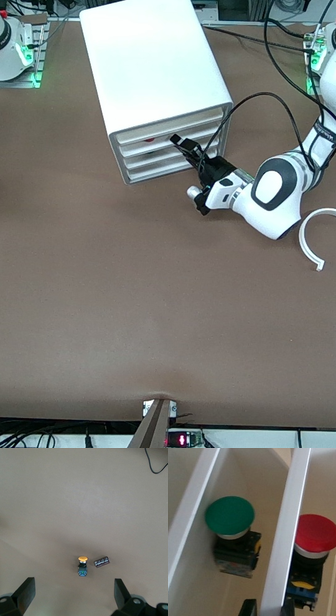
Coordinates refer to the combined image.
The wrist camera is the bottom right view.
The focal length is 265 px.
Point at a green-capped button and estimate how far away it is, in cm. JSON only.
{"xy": [230, 519], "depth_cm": 20.4}
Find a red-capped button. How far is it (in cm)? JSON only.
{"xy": [316, 536], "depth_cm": 19.3}
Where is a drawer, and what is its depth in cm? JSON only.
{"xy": [294, 518], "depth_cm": 16.6}
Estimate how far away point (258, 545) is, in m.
0.232
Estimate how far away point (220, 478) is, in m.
0.212
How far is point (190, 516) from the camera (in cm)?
17.3
